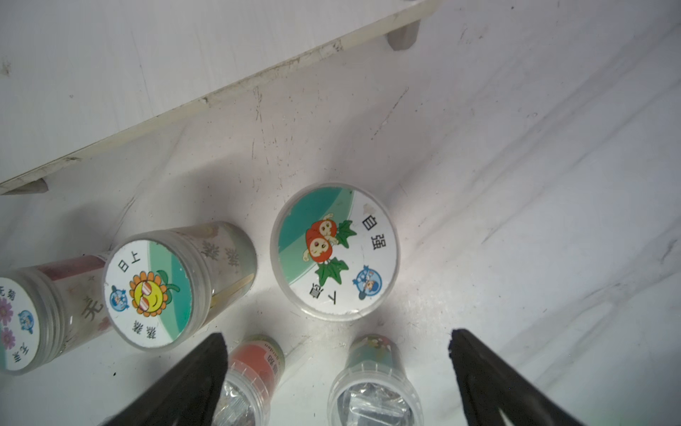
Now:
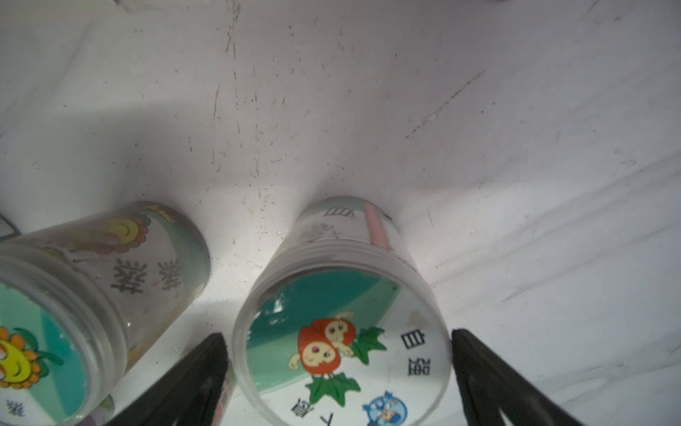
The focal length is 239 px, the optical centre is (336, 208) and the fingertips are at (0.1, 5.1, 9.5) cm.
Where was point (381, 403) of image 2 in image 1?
[363, 276]
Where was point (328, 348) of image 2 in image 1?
[324, 241]
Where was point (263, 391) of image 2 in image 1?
[291, 281]
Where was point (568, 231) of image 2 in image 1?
[510, 174]
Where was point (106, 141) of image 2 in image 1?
[191, 188]
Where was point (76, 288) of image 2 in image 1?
[186, 247]
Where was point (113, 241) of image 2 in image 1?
[201, 233]
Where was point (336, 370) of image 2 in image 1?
[331, 256]
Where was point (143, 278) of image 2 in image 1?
[217, 253]
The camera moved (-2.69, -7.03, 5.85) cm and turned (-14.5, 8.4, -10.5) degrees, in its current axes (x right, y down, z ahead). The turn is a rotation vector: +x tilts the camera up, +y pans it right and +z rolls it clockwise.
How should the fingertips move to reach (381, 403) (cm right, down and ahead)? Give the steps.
Same point in image 1: (363, 276)
Lens distortion: small
With the camera's turn undone = (363, 276) rotated by (14.5, -8.4, 10.5) degrees = (321, 214)
Shift in y = 214 − 403 = -189 px
Pixels from centre = 214 − 208 = 6 px
Depth = (focal length × move down − pixels from centre × move ahead) ÷ shift = (239 × (-7.03) − 6 × 5.85) ÷ (-189) = (-1680.17 − 35.1) ÷ (-189) = -1715.27 ÷ (-189) = 9.1 cm
Right of the camera ≈ 1.7 cm
Down from the camera ≈ 7.0 cm
From the fingertips = (right, down, depth) − fingertips = (1.7, 7.0, 9.1) − (0.1, 5.1, 9.5) = (1.6, 1.9, -0.4) cm
Between the fingers? maybe
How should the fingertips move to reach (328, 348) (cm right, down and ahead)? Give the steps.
Same point in image 1: (324, 241)
Lens distortion: small
With the camera's turn undone = (324, 241) rotated by (14.5, -8.4, 10.5) degrees = (288, 174)
Shift in y = 174 − 348 = -174 px
Pixels from centre = 174 − 208 = -34 px
Depth = (focal length × move down − pixels from centre × move ahead) ÷ shift = (239 × (-7.03) − (-34) × 5.85) ÷ (-174) = (-1680.17 − (-198.9)) ÷ (-174) = -1481.27 ÷ (-174) = 8.5 cm
Right of the camera ≈ -0.3 cm
Down from the camera ≈ 4.7 cm
From the fingertips = (right, down, depth) − fingertips = (-0.3, 4.7, 8.5) − (0.1, 5.1, 9.5) = (-0.4, -0.4, -1.0) cm
Between the fingers? yes
